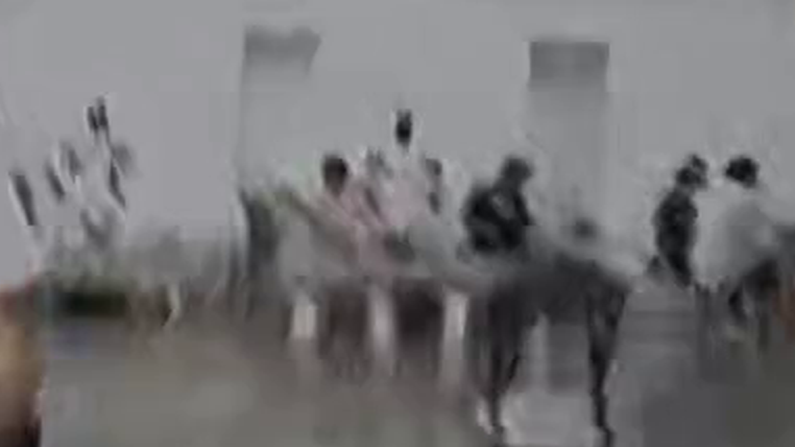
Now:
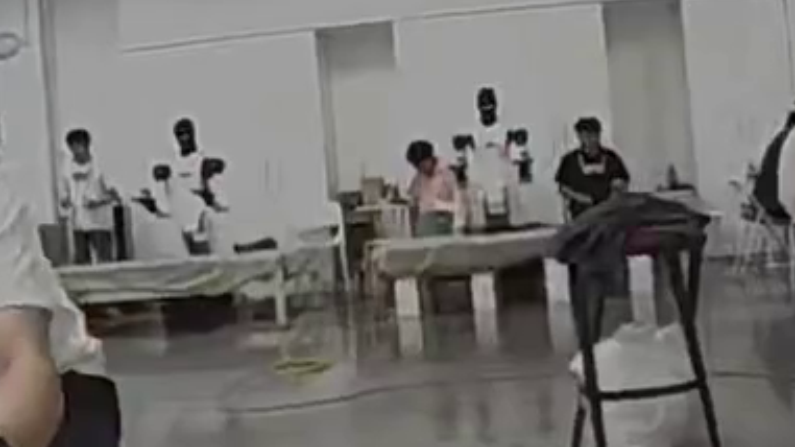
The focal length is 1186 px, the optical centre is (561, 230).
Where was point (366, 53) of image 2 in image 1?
[290, 58]
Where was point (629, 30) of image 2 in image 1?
[554, 70]
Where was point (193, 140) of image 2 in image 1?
[105, 124]
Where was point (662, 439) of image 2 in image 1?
out of view
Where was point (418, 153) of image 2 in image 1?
[331, 168]
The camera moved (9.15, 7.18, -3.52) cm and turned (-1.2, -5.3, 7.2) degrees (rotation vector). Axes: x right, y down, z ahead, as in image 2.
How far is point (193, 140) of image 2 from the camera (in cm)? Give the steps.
Same point in image 1: (105, 124)
Lens distortion: too large to triangulate
Estimated depth ≈ 773.4 cm
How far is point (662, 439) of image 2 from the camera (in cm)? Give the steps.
Same point in image 1: out of view, so can't triangulate
Estimated depth ≈ 324.9 cm
